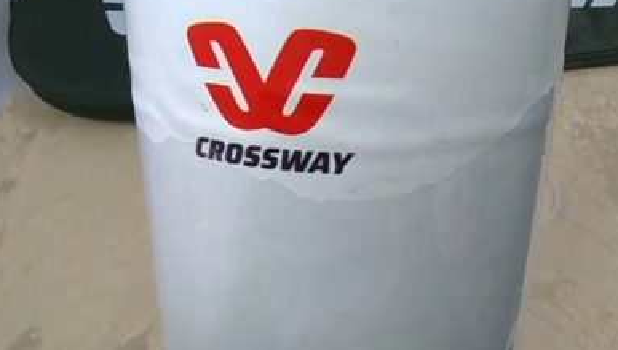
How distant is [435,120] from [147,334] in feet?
1.359

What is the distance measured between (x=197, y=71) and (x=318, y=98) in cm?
1.5

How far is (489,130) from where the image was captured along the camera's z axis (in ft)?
0.283

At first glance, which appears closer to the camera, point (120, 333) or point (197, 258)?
point (197, 258)

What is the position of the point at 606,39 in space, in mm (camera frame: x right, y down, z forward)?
(218, -100, 495)

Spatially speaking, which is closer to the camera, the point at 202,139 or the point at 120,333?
the point at 202,139

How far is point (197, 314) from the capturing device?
99 mm

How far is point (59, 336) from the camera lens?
481 mm

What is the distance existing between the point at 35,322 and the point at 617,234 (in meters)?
0.398

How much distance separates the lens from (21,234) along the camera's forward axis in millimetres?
556

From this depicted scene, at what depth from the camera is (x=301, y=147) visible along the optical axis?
84mm

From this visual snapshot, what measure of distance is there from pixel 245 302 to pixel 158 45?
3.4 cm

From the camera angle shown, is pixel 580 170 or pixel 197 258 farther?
pixel 580 170

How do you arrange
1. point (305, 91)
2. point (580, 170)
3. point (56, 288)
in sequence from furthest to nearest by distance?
point (56, 288), point (580, 170), point (305, 91)

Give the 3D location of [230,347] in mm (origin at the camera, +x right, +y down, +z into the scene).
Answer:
(-11, 24, 96)

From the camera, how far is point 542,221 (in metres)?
0.434

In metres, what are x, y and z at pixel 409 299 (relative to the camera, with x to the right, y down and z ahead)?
(0.013, 0.017, 0.090)

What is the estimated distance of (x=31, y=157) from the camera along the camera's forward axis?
2.003 ft

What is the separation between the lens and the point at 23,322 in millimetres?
498

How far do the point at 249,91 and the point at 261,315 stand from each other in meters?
0.030

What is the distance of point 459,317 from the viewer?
9.4cm

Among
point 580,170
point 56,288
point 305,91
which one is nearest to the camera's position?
point 305,91
